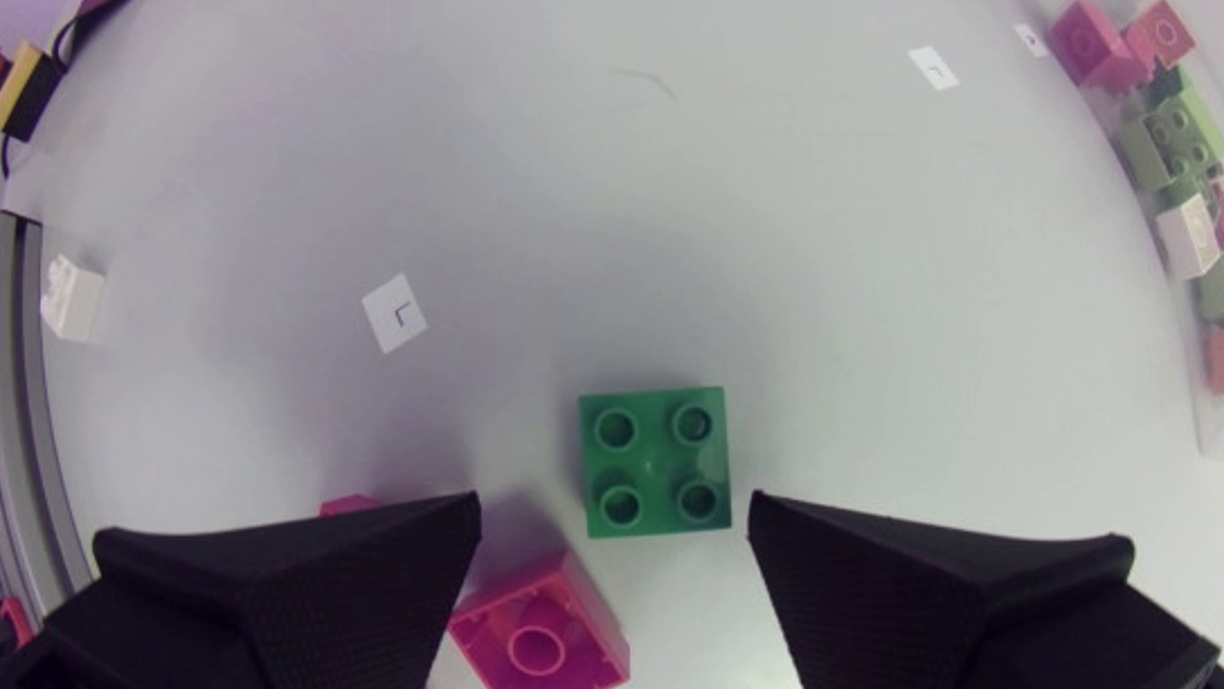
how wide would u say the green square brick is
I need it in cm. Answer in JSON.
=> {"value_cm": 3.1}
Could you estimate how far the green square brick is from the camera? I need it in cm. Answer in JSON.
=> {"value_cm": 10.8}
